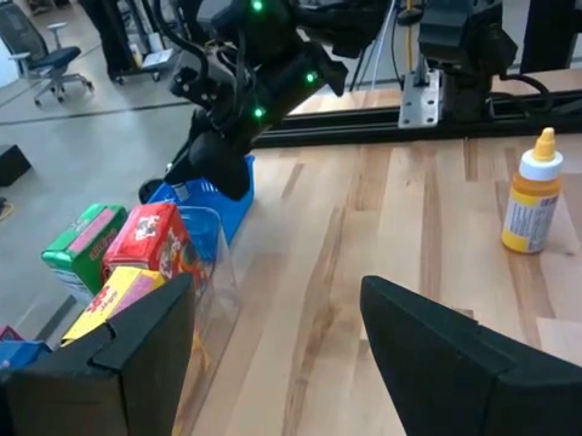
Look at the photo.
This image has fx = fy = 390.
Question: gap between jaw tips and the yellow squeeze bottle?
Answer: 0.313 meters

